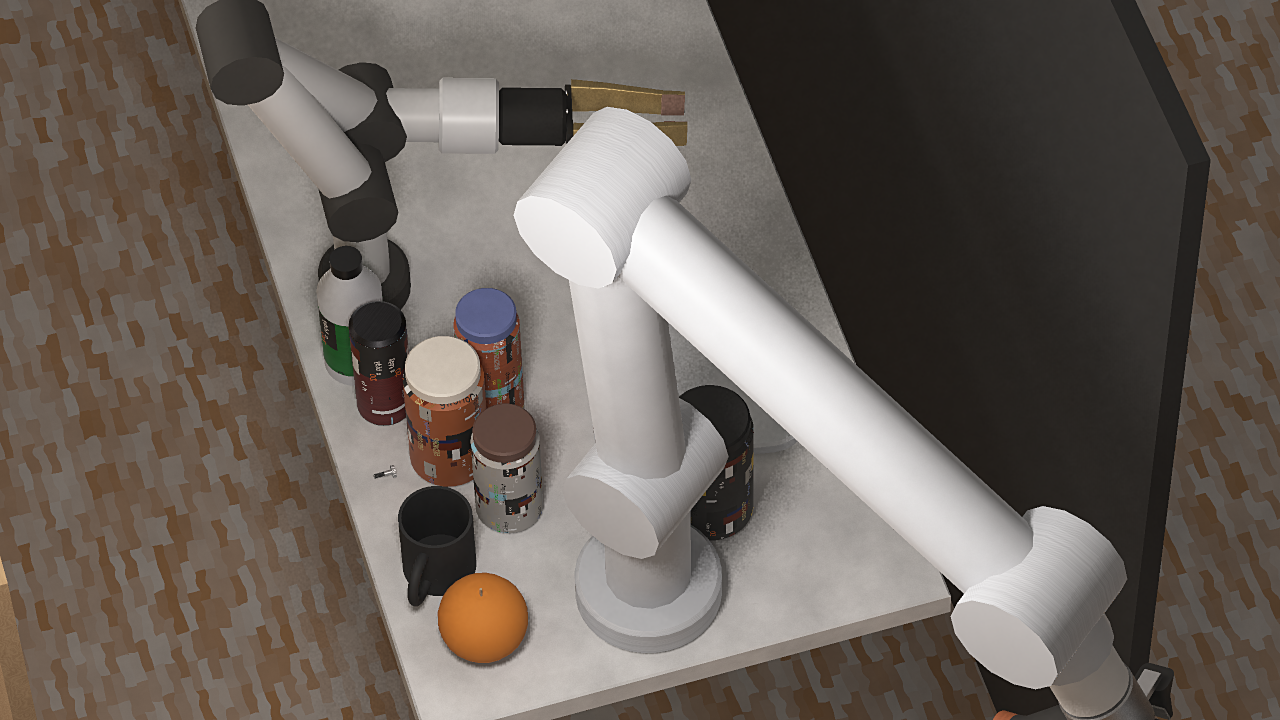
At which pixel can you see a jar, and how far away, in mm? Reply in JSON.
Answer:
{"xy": [442, 408], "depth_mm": 4635}

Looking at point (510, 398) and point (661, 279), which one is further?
point (510, 398)

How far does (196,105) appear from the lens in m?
5.98

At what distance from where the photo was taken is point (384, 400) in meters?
4.75

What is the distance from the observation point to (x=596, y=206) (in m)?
4.15

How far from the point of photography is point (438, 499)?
15.287ft

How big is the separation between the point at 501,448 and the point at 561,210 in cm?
50.0

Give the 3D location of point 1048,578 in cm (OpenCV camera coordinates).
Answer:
(33.4, 17.8, 415.7)

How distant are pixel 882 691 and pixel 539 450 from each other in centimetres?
96.6

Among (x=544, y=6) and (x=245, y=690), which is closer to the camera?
(x=544, y=6)

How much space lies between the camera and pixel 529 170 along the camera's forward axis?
16.262 ft

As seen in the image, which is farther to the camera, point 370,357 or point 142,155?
point 142,155

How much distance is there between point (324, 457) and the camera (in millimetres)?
5686

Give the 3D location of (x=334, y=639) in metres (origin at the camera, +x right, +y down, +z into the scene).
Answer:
(-0.333, 0.305, 5.547)

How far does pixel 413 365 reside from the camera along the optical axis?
15.226 feet

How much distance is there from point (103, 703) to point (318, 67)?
1117mm

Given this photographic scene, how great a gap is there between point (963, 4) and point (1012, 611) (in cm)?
87.3

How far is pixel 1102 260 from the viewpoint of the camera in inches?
179.53
